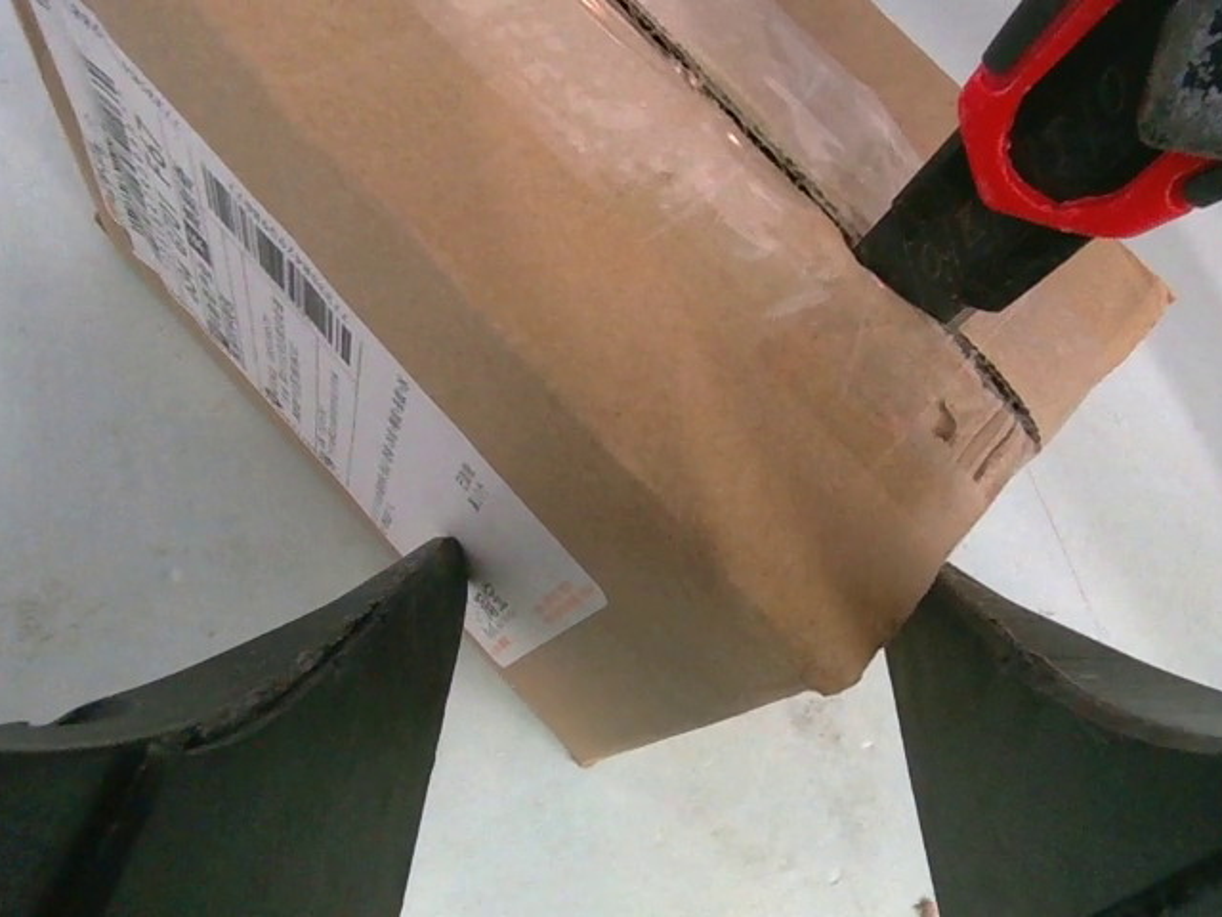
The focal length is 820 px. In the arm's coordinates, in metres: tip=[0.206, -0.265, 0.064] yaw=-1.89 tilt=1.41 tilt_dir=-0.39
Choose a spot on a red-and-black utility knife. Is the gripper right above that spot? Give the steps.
Red-and-black utility knife: at (1142, 104)
Where the gripper would land: (672, 557)
Offset right in the picture ≈ 0.008 m
Offset up in the picture ≈ 0.009 m
Picture right, in the arm's axes = (cos(yaw), sin(yaw)) = (cos(-1.89), sin(-1.89)) = (-0.314, -0.949)
Picture up, in the arm's axes = (-sin(yaw), cos(yaw)) = (0.949, -0.314)
Move = offset right × picture right + offset up × picture up = 0.008 × (-0.314, -0.949) + 0.009 × (0.949, -0.314) = (0.006, -0.010) m
Goal = tip + move = (0.206, -0.265) + (0.006, -0.010) = (0.212, -0.275) m
Distance to move = √(0.006² + (-0.010)²) = 0.012 m
Lined up (within 0.02 m)? 0.012 < 0.02, so yes
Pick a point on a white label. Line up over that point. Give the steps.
White label: at (210, 239)
Where the gripper would land: (672, 557)
Offset right in the picture ≈ -0.086 m
Offset up in the picture ≈ 0.044 m
Picture right, in the arm's axes = (cos(yaw), sin(yaw)) = (cos(-1.89), sin(-1.89)) = (-0.314, -0.949)
Picture up, in the arm's axes = (-sin(yaw), cos(yaw)) = (0.949, -0.314)
Move = offset right × picture right + offset up × picture up = -0.086 × (-0.314, -0.949) + 0.044 × (0.949, -0.314) = (0.069, 0.068) m
Goal = tip + move = (0.206, -0.265) + (0.069, 0.068) = (0.275, -0.197) m
Distance to move = √(0.069² + 0.068²) = 0.097 m
Lined up to begin with (within 0.02 m)? 0.097 ≥ 0.02, so no
